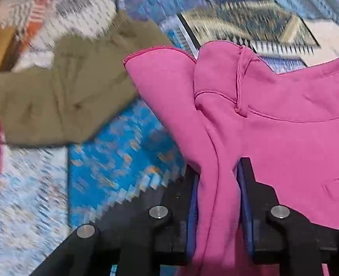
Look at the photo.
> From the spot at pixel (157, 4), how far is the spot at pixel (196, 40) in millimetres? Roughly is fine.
240 mm
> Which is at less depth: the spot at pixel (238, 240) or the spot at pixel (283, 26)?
the spot at pixel (238, 240)
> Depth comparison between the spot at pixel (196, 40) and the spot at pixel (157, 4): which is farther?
the spot at pixel (157, 4)
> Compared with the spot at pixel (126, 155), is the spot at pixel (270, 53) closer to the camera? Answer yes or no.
no
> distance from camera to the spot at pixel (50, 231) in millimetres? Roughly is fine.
251 mm
